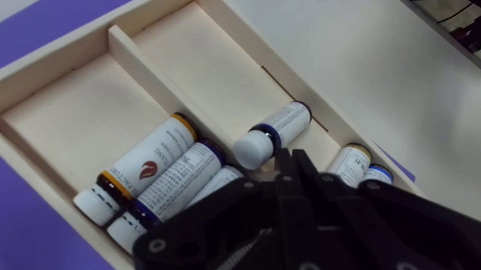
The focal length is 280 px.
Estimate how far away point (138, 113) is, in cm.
18.8
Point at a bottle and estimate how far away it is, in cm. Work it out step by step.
Position in the image: (124, 180)
Opposite edges: (85, 213), (192, 122)
Span in the image = sqrt((192 - 85)**2 + (213 - 122)**2) = 140 px
True span ~ 7.7 cm
Distance from the camera = focal length * true span / span in the image = 280 * 7.7 / 140 = 15.4 cm
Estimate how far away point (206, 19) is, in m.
0.232
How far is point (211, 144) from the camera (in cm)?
17.7
